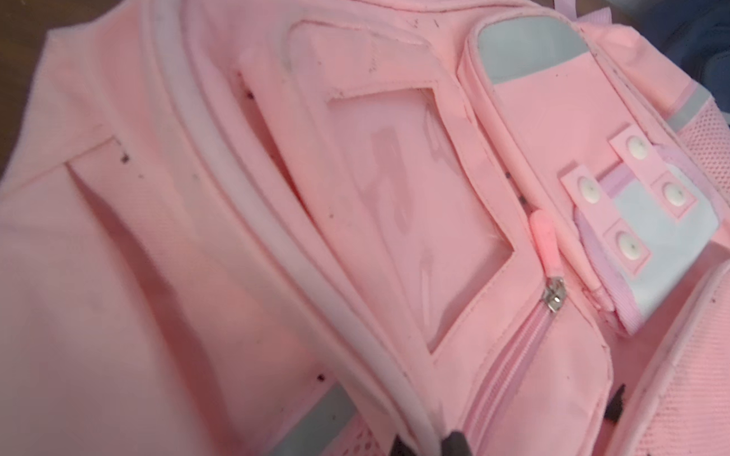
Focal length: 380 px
Depth of the small front-pocket zipper at [552, 295] from the viewer?
1: 0.081 meters
2: 0.150 meters
Answer: 2
How far is the small front-pocket zipper at [552, 295] away from pixel [705, 228]?
1: 0.696 meters
2: 0.105 meters
3: 0.198 meters
4: 0.371 meters
Answer: 2
Work out whether pixel [25, 192] or pixel [366, 34] is the more distant one.
1: pixel [25, 192]
2: pixel [366, 34]
Answer: 2
